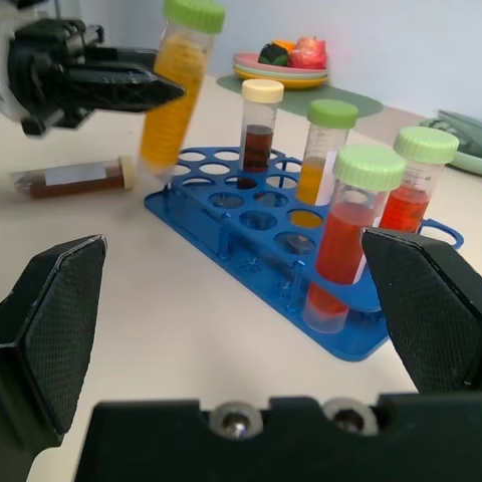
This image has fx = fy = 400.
the cream cap z-depth - 0.31 m.
the loose brown tube depth value - 0.38 m.
the loose brown tube width, estimated - 0.03 m.
